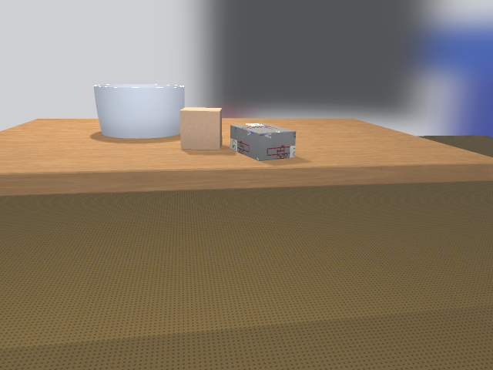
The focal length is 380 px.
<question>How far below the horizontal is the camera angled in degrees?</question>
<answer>16 degrees.</answer>
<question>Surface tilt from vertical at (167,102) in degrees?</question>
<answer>2 degrees.</answer>
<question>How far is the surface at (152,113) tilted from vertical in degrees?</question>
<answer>4 degrees.</answer>
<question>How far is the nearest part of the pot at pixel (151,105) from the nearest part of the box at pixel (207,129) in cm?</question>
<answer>8.0 centimeters.</answer>
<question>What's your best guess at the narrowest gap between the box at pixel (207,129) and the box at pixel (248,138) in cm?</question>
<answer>1.6 centimeters.</answer>
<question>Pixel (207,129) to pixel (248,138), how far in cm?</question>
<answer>8.0 centimeters.</answer>
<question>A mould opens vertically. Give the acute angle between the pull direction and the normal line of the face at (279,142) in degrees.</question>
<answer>90 degrees.</answer>
